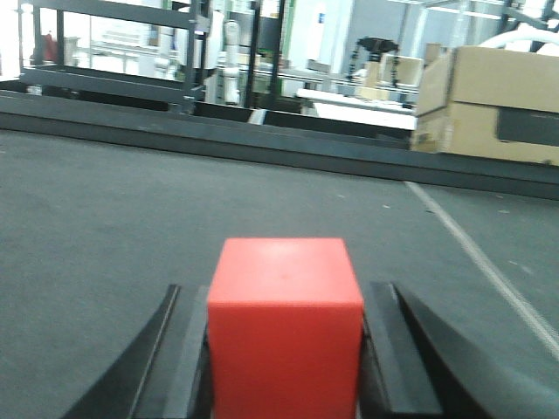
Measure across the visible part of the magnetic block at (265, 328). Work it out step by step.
True span ≈ 3.4 cm
Endpoints: (207, 328), (362, 328)
Apparent span = 362 − 207 = 155 px
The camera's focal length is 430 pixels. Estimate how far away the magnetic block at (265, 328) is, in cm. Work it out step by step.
Distance = focal length × true span ÷ apparent span = 430 × 3.4 ÷ 155 = 9.4 cm
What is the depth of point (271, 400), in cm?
10.0
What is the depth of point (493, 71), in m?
0.997
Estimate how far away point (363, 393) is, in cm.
9.4
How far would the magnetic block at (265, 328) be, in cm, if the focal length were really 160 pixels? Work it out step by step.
Distance = focal length × true span ÷ apparent span = 160 × 3.4 ÷ 155 = 3.5 cm
